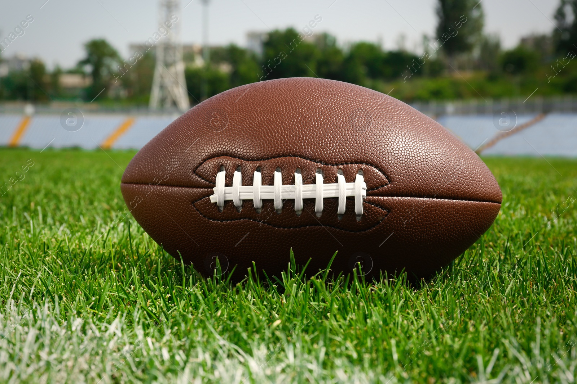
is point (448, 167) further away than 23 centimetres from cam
yes
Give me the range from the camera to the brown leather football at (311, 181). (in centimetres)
48.3 centimetres
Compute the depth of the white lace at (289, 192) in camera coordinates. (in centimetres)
48.0 centimetres
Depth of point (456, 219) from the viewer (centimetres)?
51.2 centimetres
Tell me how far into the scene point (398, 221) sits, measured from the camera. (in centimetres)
49.6 centimetres
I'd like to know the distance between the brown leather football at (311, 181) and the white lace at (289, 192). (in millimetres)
18 millimetres
